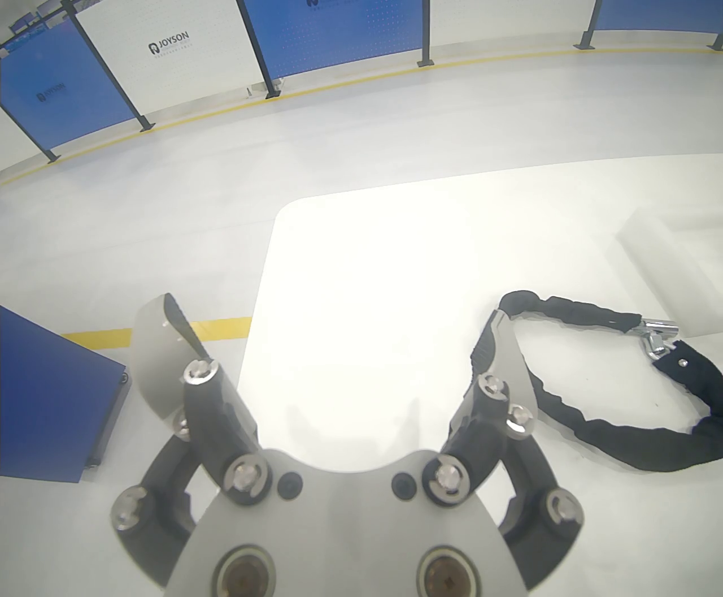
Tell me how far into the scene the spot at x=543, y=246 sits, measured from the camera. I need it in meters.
Depth: 0.36 m.
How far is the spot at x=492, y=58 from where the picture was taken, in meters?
Approximately 2.17 m.
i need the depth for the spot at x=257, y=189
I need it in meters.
Maybe 1.61 m.
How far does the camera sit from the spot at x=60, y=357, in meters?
0.77 m or so.
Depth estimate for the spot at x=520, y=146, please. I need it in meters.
Maybe 1.47 m.
